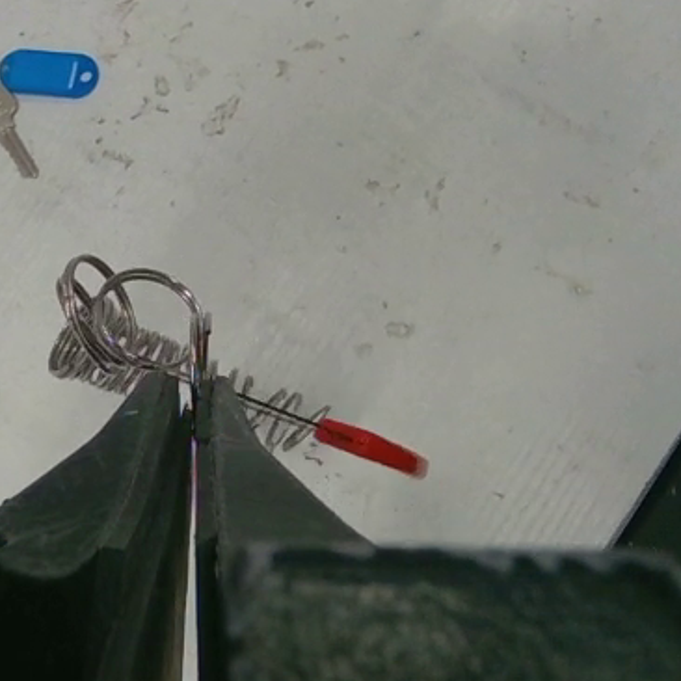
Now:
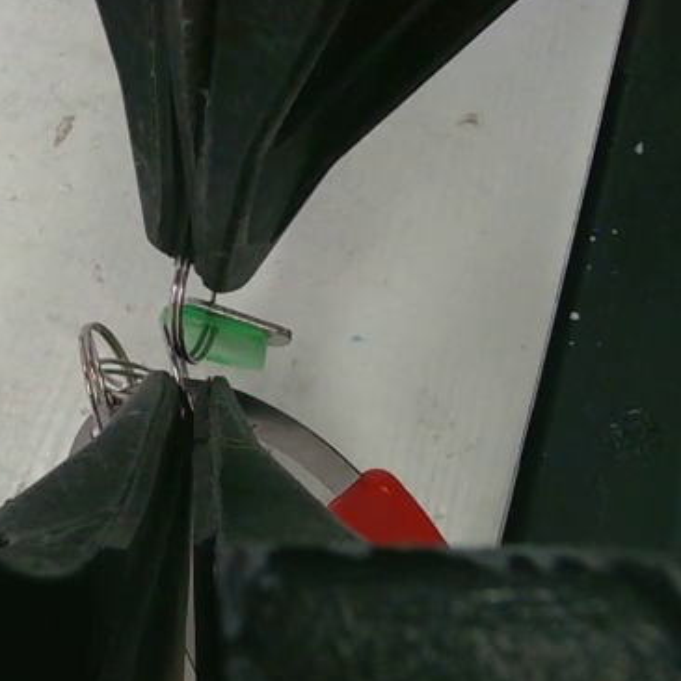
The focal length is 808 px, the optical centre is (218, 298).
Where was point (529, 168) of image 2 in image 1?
out of view
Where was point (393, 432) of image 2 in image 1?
out of view
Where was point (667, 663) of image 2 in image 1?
on the gripper
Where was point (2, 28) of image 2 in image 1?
out of view
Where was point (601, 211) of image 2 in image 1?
out of view
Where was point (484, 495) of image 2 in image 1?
out of view
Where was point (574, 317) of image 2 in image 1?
out of view
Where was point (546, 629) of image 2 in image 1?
on the gripper
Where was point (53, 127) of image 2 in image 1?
out of view
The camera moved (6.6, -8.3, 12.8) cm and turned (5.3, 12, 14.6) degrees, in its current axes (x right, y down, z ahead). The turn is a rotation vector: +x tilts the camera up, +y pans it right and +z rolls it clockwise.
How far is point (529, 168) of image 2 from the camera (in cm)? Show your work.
Match in image 1: out of view, so can't triangulate
Depth by eye: about 24.2 cm
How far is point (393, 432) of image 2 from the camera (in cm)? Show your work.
Match in image 1: out of view, so can't triangulate
Depth by eye: about 22.4 cm
